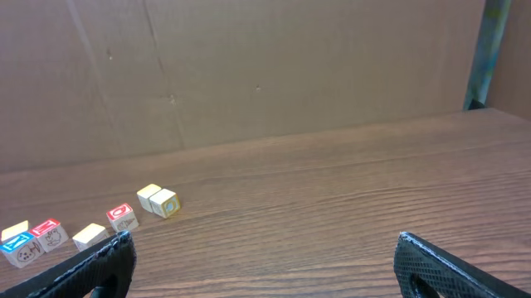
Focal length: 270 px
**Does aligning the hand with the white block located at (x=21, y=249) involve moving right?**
No.

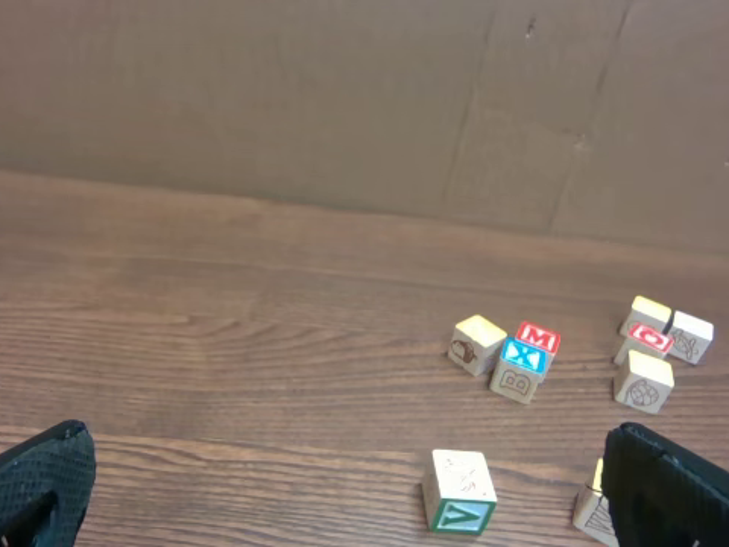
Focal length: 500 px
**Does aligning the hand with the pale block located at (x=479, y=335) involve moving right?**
Yes.

